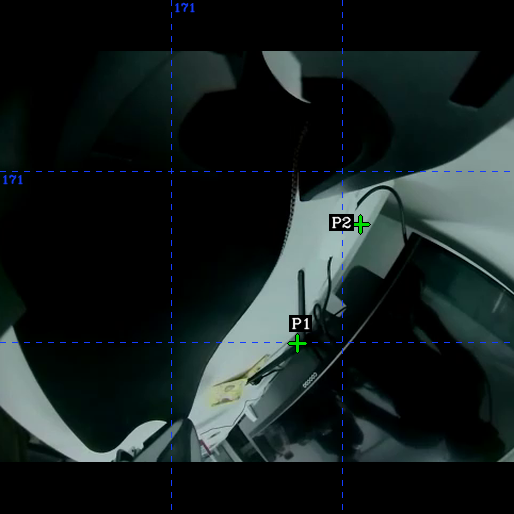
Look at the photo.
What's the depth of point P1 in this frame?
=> Roughly 0.347 metres.
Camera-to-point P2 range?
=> Roughly 0.283 metres.
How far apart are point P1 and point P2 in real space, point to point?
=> Roughly 0.311 metres.
